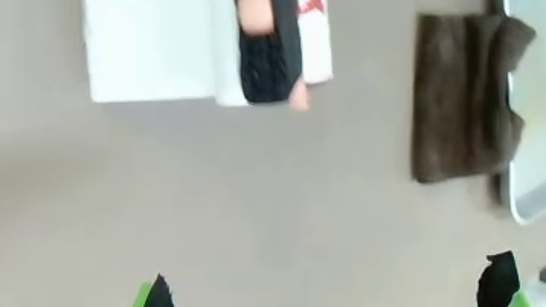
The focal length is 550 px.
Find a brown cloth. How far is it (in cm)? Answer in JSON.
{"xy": [467, 129], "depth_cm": 53.9}
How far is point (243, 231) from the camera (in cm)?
41.6
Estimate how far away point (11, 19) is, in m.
0.306
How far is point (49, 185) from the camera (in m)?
0.329
